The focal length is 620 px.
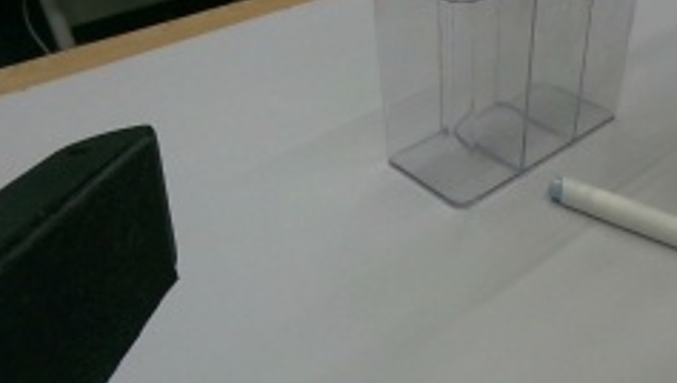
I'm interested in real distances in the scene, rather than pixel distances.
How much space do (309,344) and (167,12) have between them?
1726 mm

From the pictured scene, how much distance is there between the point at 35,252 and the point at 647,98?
1.212 feet

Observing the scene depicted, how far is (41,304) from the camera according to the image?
6.6 cm

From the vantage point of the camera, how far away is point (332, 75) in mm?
421

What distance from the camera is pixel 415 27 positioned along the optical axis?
0.269 m

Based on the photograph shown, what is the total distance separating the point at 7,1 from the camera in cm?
163.7

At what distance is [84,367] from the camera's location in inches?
2.86

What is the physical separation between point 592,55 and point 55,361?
292 mm

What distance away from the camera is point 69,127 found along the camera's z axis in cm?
40.1

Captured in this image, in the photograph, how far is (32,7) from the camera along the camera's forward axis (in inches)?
64.89

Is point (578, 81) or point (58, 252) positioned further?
point (578, 81)

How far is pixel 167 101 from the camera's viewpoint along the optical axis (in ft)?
1.365

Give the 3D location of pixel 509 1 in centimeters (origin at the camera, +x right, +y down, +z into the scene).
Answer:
(7.0, -7.8, 24.6)

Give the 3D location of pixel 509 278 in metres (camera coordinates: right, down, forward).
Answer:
(0.072, 0.037, 0.255)

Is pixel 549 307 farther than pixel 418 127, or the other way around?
pixel 418 127

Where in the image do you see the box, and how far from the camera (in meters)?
[504,61], 0.265 meters

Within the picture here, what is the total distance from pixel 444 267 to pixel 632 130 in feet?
0.499

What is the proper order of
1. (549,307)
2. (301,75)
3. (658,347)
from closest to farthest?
1. (658,347)
2. (549,307)
3. (301,75)
